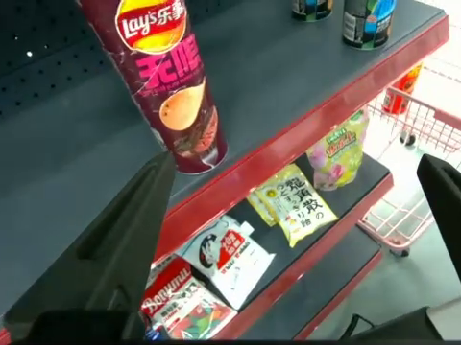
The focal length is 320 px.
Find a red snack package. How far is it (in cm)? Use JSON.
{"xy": [142, 27], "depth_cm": 21.7}
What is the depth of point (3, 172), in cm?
37.6
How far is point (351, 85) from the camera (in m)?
0.404
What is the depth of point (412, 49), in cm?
45.7
